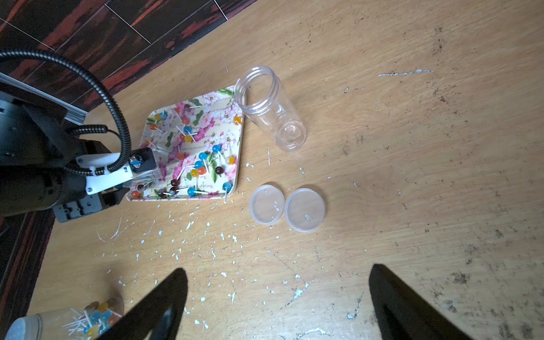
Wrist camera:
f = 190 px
1. How wide does the lid at (305, 204) measure?
approximately 0.055 meters
2. What is the distance between the camera and the lid at (305, 204)?
approximately 0.265 meters
3. How much distance separates the camera from the flowered tray?
approximately 0.401 meters
